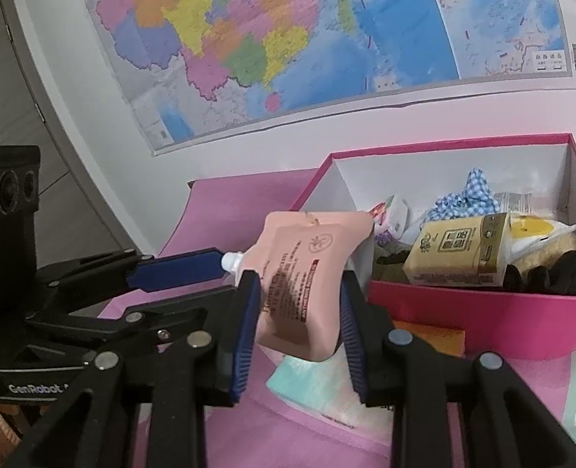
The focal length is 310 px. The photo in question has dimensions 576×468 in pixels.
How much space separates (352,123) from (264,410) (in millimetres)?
358

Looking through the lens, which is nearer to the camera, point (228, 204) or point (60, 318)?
point (60, 318)

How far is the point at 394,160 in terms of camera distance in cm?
32.7

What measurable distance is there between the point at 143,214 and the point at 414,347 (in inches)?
54.66

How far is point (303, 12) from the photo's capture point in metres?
0.31

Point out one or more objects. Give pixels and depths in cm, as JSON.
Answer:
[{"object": "yellow-brown carton", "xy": [459, 252], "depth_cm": 18.4}]

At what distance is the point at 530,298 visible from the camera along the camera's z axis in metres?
0.13

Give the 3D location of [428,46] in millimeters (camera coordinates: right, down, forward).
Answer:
(150, -197, 261)

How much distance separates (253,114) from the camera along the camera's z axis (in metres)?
0.48

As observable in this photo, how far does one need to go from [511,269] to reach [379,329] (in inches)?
6.15

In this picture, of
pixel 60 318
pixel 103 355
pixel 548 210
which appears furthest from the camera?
pixel 548 210

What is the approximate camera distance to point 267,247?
0.16 metres

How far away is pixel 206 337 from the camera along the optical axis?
82mm

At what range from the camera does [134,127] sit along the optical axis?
2.579ft

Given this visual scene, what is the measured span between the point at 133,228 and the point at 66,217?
381mm

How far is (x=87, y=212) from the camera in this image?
4.330ft

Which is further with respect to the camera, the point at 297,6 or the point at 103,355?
the point at 297,6

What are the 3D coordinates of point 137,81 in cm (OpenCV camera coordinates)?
(-37.3, -36.1, 62.4)
